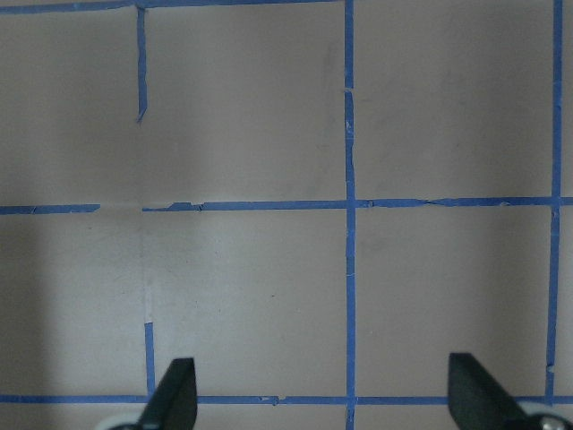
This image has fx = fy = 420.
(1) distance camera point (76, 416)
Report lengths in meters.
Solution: 0.523 m.
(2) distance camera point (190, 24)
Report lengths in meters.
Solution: 0.488 m.
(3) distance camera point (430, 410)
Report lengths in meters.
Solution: 0.505 m.
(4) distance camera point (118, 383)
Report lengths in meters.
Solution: 0.518 m.
